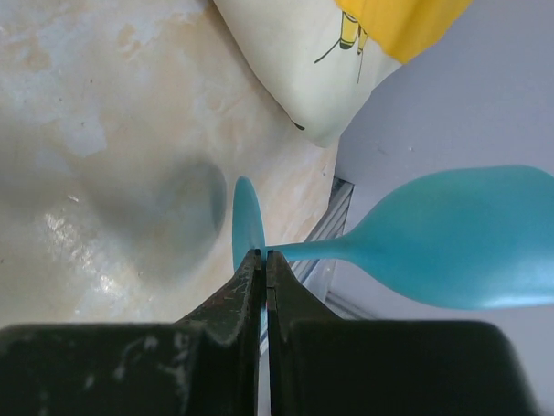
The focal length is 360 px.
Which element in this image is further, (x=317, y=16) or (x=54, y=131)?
(x=317, y=16)

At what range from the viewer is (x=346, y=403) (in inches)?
1.17

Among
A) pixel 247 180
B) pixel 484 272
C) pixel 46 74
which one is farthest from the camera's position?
pixel 247 180

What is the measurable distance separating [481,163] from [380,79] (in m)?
0.160

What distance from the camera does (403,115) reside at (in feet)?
1.130

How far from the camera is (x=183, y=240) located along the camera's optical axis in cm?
17.7

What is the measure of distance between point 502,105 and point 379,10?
0.565 feet

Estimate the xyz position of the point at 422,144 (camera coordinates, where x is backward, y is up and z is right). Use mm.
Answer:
(-353, 63, 144)

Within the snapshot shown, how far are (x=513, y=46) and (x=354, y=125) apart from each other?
15.6 cm

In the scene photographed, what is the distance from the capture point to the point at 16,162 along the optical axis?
93 mm

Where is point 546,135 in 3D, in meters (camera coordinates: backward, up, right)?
(-0.286, 0.058, 0.216)

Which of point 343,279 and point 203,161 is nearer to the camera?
point 203,161

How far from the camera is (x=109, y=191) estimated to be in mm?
124

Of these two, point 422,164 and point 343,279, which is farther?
point 343,279

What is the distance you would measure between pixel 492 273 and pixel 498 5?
0.219 metres

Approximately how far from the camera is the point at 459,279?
0.133m

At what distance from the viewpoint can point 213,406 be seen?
0.115 ft

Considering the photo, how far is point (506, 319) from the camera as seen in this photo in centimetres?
43.6

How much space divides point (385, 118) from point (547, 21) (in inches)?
5.64

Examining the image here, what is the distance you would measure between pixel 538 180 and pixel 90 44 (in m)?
0.156

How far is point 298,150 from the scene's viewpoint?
25.4 cm

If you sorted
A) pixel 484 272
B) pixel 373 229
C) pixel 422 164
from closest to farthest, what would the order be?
pixel 484 272, pixel 373 229, pixel 422 164

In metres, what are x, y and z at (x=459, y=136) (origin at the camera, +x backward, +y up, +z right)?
(-0.327, 0.065, 0.167)
